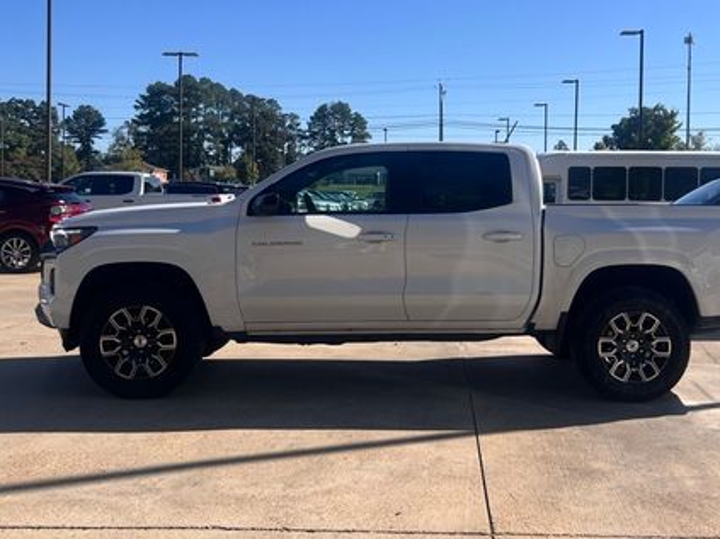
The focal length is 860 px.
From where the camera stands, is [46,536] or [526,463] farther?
[526,463]

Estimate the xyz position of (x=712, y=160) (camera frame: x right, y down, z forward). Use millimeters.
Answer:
(8384, -2583, 19984)

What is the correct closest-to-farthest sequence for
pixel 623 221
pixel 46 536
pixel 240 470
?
pixel 46 536
pixel 240 470
pixel 623 221

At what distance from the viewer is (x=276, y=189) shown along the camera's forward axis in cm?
654

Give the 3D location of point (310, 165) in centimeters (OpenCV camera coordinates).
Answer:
(-37, -79, 656)

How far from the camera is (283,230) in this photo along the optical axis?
6460 millimetres

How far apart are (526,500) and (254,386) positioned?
10.2 ft

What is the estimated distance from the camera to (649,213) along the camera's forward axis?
645 cm

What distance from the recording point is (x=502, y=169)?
21.5ft

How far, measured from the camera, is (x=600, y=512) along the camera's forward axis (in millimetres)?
4472

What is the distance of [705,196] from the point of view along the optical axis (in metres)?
11.0

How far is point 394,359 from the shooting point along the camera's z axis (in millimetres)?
8272

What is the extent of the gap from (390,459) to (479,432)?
0.83 m

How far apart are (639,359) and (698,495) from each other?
185 cm

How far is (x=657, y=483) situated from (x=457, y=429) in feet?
4.90

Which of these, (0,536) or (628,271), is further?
(628,271)

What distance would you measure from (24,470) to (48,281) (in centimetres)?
187

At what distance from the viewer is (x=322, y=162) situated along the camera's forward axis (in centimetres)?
656

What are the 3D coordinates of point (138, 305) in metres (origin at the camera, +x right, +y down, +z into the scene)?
(-1.64, 0.26, 6.54)

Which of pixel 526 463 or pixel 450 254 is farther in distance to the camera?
pixel 450 254

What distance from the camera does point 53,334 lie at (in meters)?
9.73

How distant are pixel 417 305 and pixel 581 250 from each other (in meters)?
1.29

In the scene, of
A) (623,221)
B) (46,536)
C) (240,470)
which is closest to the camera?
(46,536)
